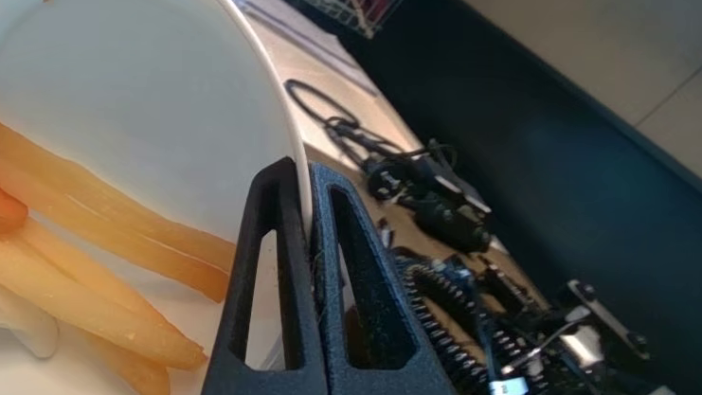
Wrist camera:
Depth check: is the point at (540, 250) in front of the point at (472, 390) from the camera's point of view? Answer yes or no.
No.
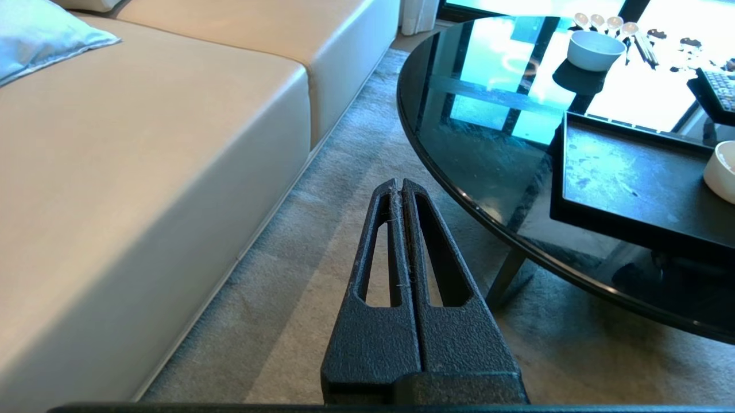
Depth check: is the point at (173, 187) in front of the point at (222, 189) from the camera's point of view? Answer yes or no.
Yes.
